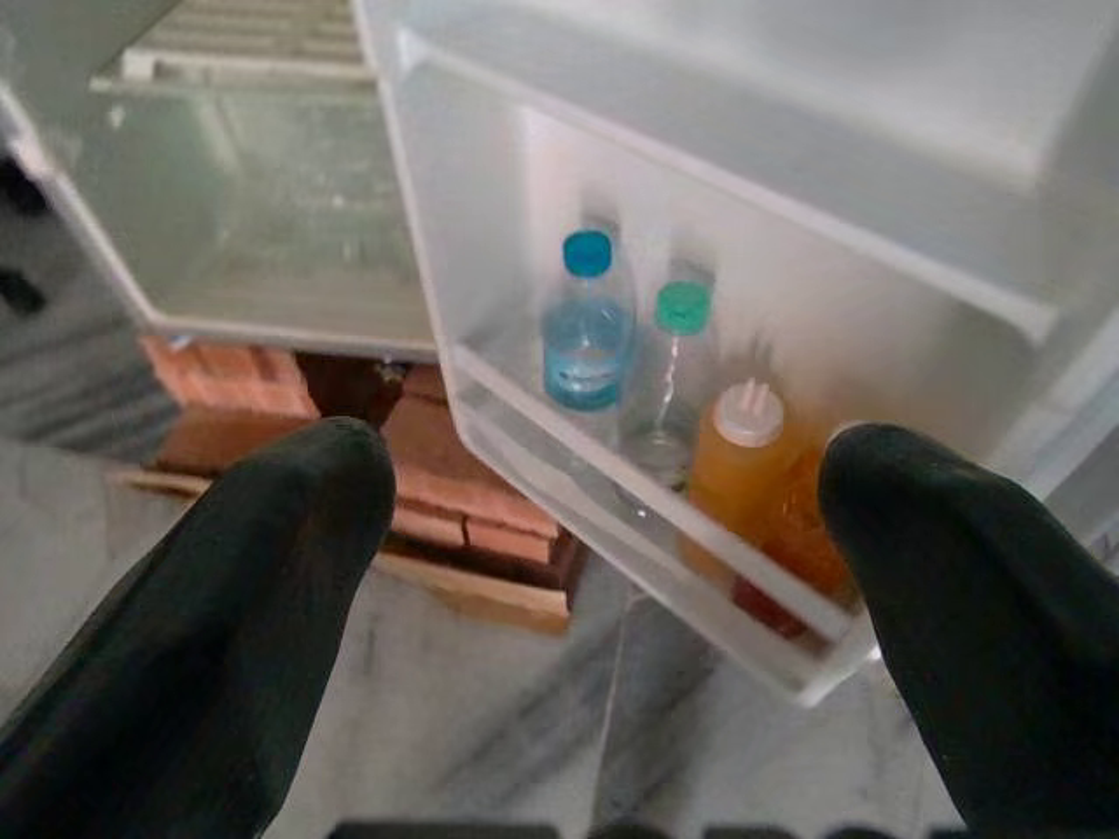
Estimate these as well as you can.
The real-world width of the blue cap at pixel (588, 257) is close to 1.1 inches.
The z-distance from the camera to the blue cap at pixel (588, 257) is 16.4 inches.
